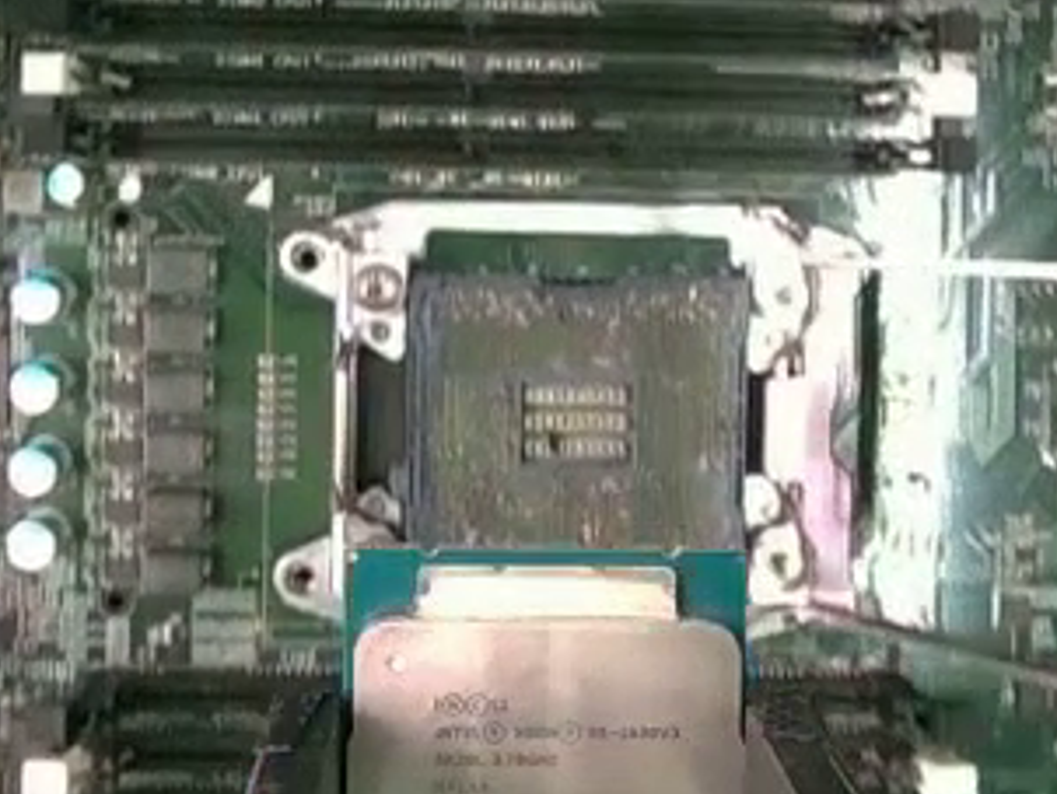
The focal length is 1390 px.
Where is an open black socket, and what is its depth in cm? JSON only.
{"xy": [572, 414], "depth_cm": 24.0}
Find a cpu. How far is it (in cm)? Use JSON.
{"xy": [544, 764], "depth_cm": 15.1}
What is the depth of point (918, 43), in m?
0.235
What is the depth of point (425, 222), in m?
0.241
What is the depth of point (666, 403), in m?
0.241
